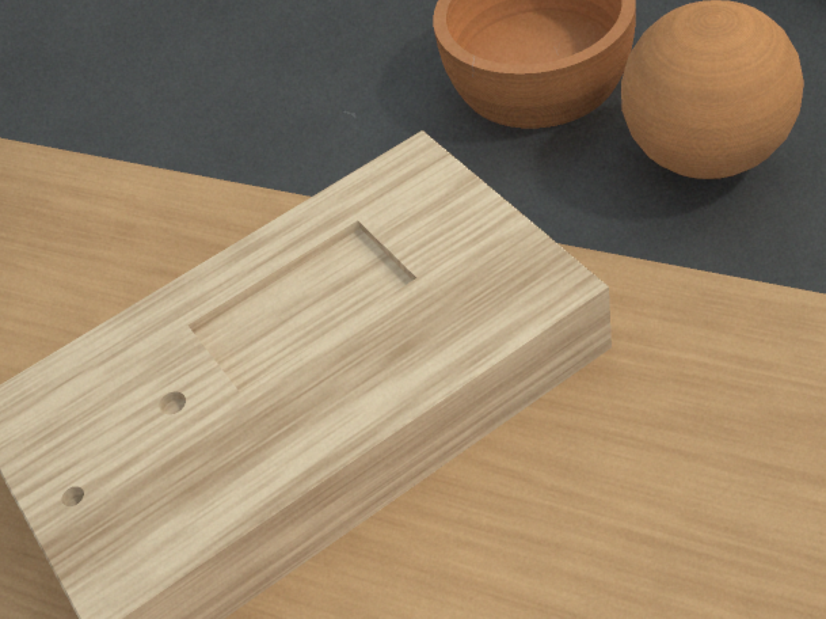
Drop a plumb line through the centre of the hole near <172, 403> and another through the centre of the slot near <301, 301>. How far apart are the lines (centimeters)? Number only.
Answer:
4
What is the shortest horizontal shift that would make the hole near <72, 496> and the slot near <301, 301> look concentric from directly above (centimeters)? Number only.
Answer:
8
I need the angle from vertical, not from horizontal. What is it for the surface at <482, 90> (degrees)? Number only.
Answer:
6
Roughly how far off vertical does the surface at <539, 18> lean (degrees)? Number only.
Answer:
89
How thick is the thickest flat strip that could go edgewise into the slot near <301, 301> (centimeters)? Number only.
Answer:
3
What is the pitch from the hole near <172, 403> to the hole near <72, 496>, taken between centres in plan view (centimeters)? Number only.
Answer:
3
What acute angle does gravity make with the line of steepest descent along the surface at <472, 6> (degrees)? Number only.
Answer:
6
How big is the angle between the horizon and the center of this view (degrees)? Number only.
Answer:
50
